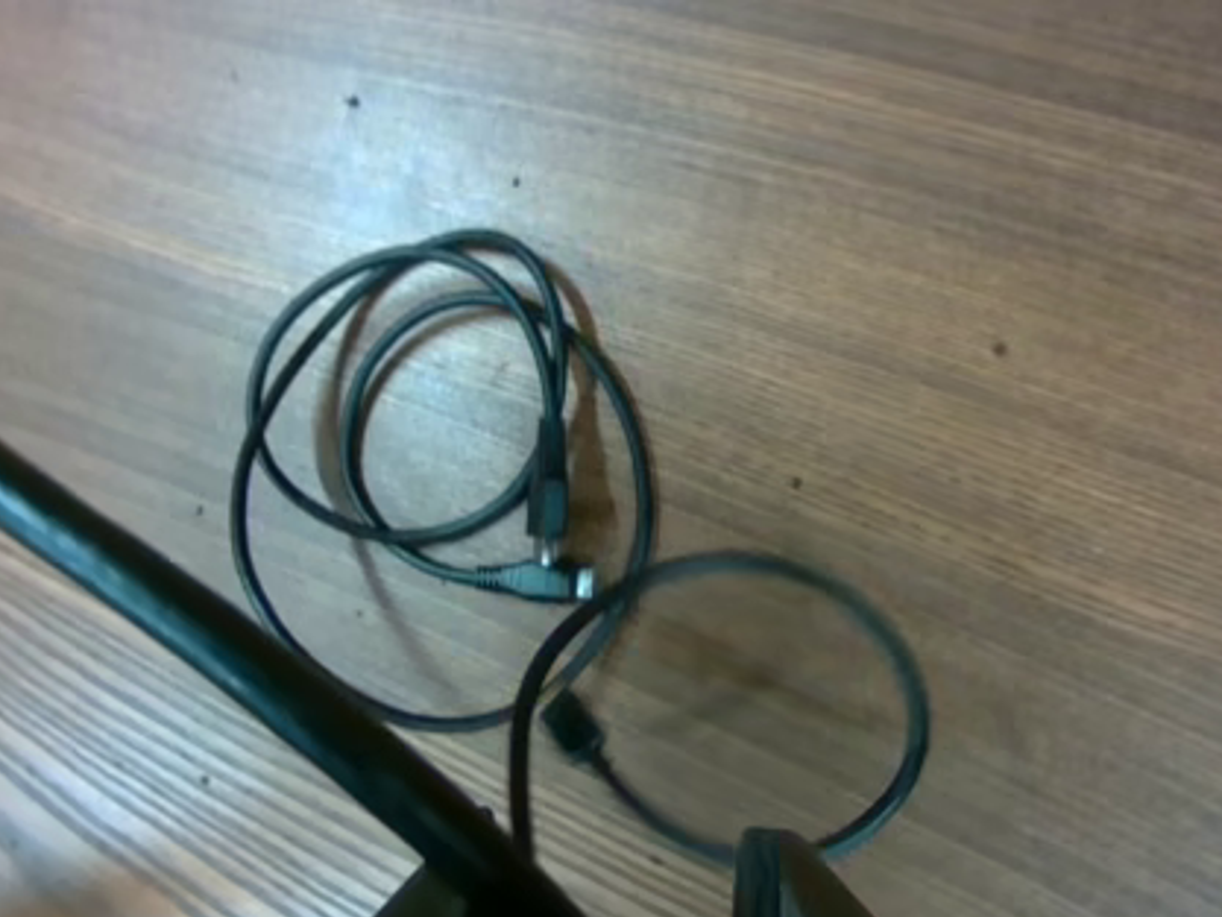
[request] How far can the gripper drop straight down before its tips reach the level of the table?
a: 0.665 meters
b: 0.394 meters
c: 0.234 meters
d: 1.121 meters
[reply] c
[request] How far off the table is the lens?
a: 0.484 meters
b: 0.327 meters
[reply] b
